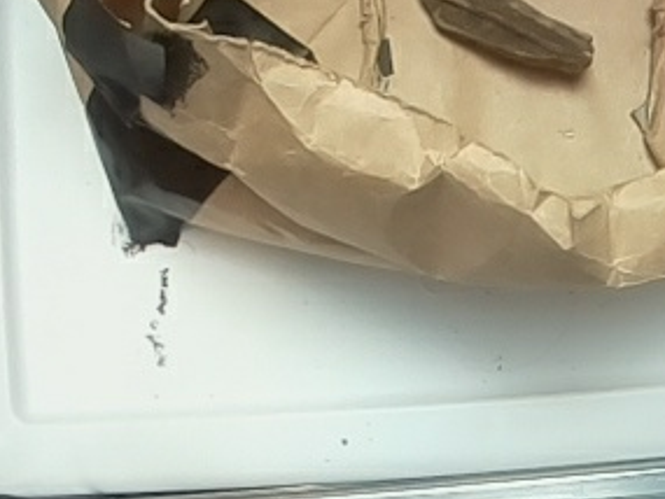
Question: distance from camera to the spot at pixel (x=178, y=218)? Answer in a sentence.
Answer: The camera is separated from the spot at pixel (x=178, y=218) by 29.0cm.

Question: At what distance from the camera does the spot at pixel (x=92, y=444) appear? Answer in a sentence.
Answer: In camera coordinates, the spot at pixel (x=92, y=444) has a depth of 29.3cm.

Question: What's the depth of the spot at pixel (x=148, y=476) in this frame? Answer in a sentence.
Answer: The range from the camera to the spot at pixel (x=148, y=476) is 28.9cm.

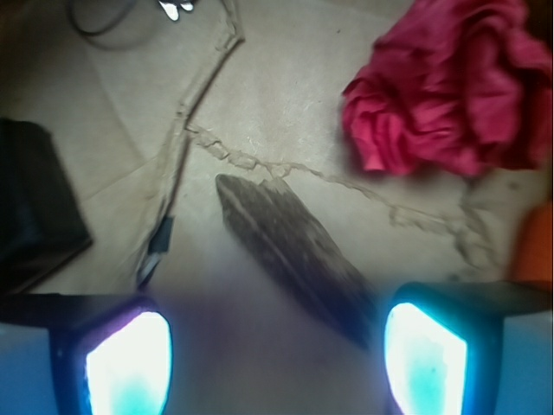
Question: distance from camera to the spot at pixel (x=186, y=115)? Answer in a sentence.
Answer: The camera is separated from the spot at pixel (x=186, y=115) by 10.2cm.

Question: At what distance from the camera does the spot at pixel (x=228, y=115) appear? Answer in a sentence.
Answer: In camera coordinates, the spot at pixel (x=228, y=115) has a depth of 10.2cm.

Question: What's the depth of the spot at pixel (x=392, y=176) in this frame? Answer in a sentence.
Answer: The range from the camera to the spot at pixel (x=392, y=176) is 9.9cm.

